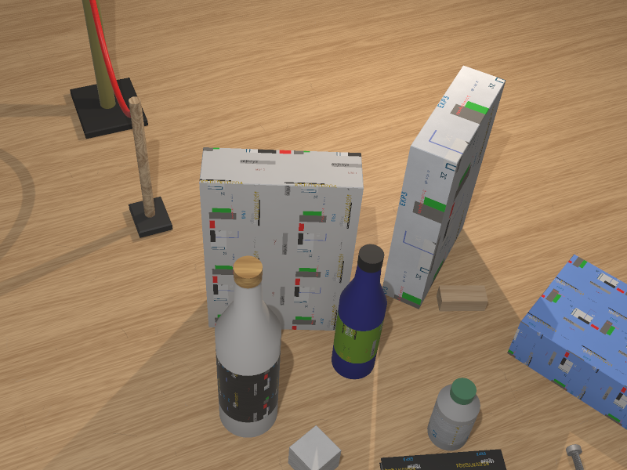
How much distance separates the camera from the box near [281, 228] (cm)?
100.2
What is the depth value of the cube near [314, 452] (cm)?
99.6
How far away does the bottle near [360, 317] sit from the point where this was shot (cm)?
101.3
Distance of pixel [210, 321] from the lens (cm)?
114.9
